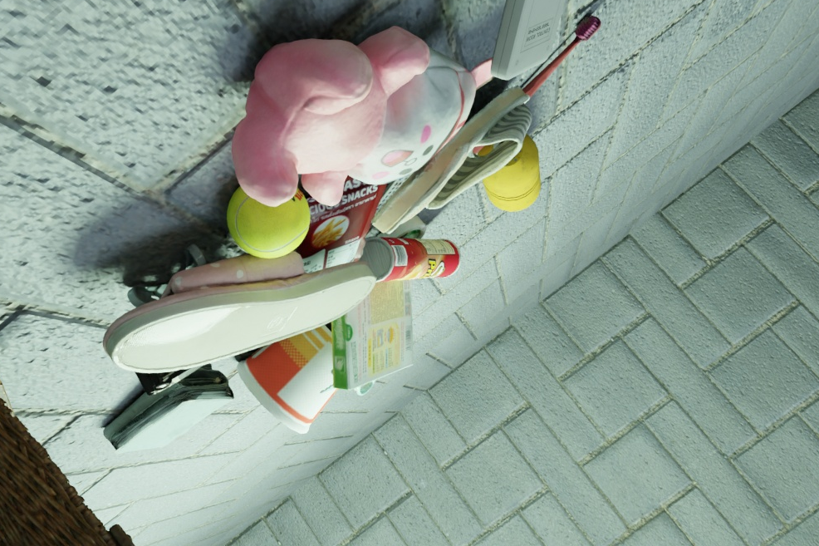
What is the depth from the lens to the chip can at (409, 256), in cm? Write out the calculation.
Opposite edges: (359, 259), (460, 259)
Actual size across the line of sight ≈ 12.1 cm
Size in pixels = 460 - 359 = 101 px
Focal length ≈ 760 px
Distance from the camera = focal length · actual size / size in pixels = 760 · 12.1 / 101 = 91.0 cm
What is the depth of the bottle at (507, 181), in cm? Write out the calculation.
Opposite edges: (488, 145), (504, 211)
Actual size across the line of sight ≈ 8.0 cm
Size in pixels = √((504 - 488)² + (211 - 145)²) = 68 px
Distance from the camera = focal length · actual size / size in pixels = 760 · 8.0 / 68 = 89.4 cm
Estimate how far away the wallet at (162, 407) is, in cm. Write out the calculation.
Opposite edges: (113, 447), (223, 374)
Actual size across the line of sight ≈ 15.4 cm
Size in pixels = √((223 - 113)² + (447 - 374)²) = 132 px
Distance from the camera = focal length · actual size / size in pixels = 760 · 15.4 / 132 = 88.7 cm
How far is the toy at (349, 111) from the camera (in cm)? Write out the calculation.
Opposite edges: (233, 135), (472, 101)
Actual size across the line of sight ≈ 17.0 cm
Size in pixels = √((472 - 233)² + (135 - 101)²) = 241 px
Distance from the camera = focal length · actual size / size in pixels = 760 · 17.0 / 241 = 53.6 cm
